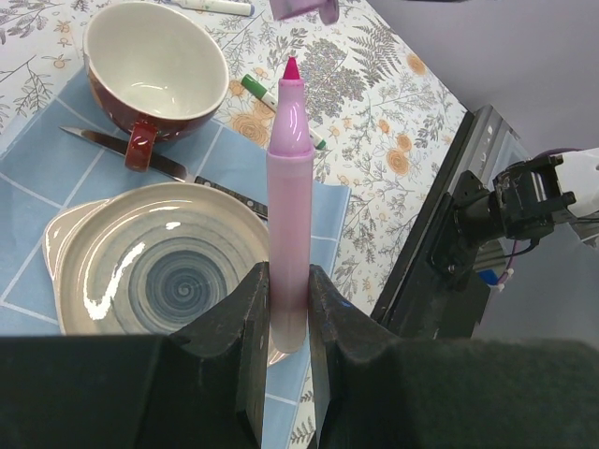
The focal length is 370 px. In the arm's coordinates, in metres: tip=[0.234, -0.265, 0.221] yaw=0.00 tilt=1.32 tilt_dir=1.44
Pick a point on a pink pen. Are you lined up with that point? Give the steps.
Pink pen: pixel (290, 156)
Where the gripper would land, going straight down: (183, 329)
Offset right in the picture ≈ -0.025 m (as if seen from straight overhead; perspective puts the point's pixel right of the landing spot)
Offset up in the picture ≈ 0.017 m
Picture right, in the arm's axes = (cos(yaw), sin(yaw)) = (cos(0.00), sin(0.00)) = (1.000, 0.000)
Picture up, in the arm's axes = (-sin(yaw), cos(yaw)) = (0.000, 1.000)
Move = offset right × picture right + offset up × picture up = -0.025 × (1.000, 0.000) + 0.017 × (0.000, 1.000) = (-0.025, 0.017) m
New position = tip + move = (0.234, -0.265) + (-0.025, 0.017) = (0.209, -0.248) m
Distance to move = √((-0.025)² + 0.017²) = 0.030 m
Lined up (within 0.02 m)? 0.030 ≥ 0.02, so no
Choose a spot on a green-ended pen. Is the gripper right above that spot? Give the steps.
Green-ended pen: pixel (256, 89)
Where the gripper would land, going straight down: (183, 329)
Offset right in the picture ≈ 0.048 m
Offset up in the picture ≈ 0.271 m
Picture right, in the arm's axes = (cos(yaw), sin(yaw)) = (cos(0.00), sin(0.00)) = (1.000, 0.000)
Picture up, in the arm's axes = (-sin(yaw), cos(yaw)) = (0.000, 1.000)
Move = offset right × picture right + offset up × picture up = 0.048 × (1.000, 0.000) + 0.271 × (0.000, 1.000) = (0.048, 0.271) m
New position = tip + move = (0.234, -0.265) + (0.048, 0.271) = (0.282, 0.006) m
Distance to move = √(0.048² + 0.271²) = 0.275 m
Lined up (within 0.02 m)? 0.275 ≥ 0.02, so no
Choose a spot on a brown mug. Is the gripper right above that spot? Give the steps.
Brown mug: pixel (156, 69)
Where the gripper would land, going straight down: (183, 329)
Offset right in the picture ≈ -0.061 m
Offset up in the picture ≈ 0.230 m
Picture right, in the arm's axes = (cos(yaw), sin(yaw)) = (cos(0.00), sin(0.00)) = (1.000, 0.000)
Picture up, in the arm's axes = (-sin(yaw), cos(yaw)) = (0.000, 1.000)
Move = offset right × picture right + offset up × picture up = -0.061 × (1.000, 0.000) + 0.230 × (0.000, 1.000) = (-0.061, 0.230) m
New position = tip + move = (0.234, -0.265) + (-0.061, 0.230) = (0.173, -0.035) m
Distance to move = √((-0.061)² + 0.230²) = 0.238 m
Lined up (within 0.02 m)? 0.238 ≥ 0.02, so no
